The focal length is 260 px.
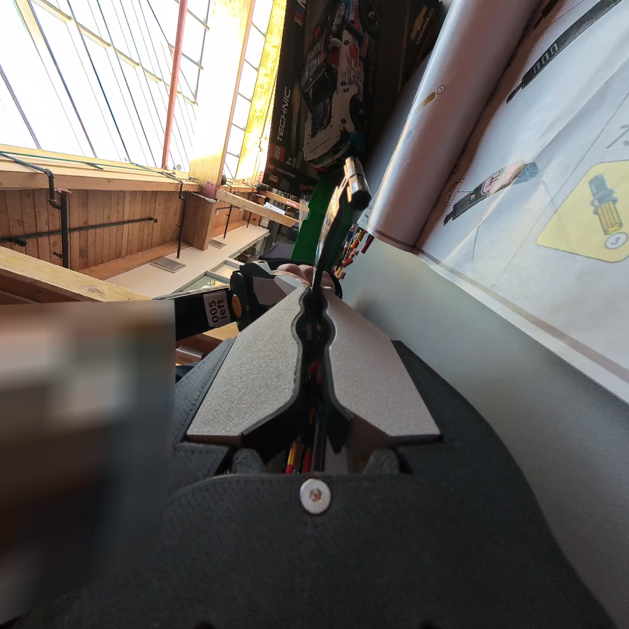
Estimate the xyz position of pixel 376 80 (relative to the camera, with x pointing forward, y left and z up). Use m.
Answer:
(0.551, -0.130, 0.489)

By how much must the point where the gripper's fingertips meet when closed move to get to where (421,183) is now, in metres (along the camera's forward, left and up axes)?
(0.025, -0.072, 0.074)

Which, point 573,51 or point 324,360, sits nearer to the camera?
point 324,360

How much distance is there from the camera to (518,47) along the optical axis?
0.152 m

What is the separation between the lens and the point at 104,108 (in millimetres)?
4211

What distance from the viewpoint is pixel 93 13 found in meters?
3.903

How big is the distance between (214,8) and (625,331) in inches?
259.69

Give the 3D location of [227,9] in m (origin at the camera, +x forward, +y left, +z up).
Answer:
(4.189, 1.376, 4.839)

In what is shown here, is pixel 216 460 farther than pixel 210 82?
No

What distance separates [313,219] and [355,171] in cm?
50.0

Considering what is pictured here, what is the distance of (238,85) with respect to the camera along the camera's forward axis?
4690mm

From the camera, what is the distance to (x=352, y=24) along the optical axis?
493mm

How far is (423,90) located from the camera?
17.0cm

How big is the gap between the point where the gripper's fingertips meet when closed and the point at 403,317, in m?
0.073

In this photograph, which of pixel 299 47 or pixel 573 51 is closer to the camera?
pixel 573 51

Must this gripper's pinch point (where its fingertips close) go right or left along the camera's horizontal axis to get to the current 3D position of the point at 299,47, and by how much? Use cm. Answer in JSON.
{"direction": "left", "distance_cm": 3.0}

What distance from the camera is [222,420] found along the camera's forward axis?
6.7 centimetres

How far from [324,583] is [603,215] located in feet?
0.370

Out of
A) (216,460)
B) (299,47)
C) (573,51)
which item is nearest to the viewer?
(216,460)

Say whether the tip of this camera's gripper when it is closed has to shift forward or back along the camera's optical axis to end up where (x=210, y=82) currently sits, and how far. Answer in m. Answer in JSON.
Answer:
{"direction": "forward", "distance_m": 4.522}

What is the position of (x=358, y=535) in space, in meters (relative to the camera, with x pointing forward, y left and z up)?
(0.045, -0.007, -0.038)

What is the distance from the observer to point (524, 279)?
0.094m

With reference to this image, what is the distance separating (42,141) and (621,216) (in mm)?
5129

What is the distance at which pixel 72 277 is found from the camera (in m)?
1.158

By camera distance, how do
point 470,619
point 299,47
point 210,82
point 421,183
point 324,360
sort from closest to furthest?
point 470,619
point 324,360
point 421,183
point 299,47
point 210,82

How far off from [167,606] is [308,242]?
0.612 metres
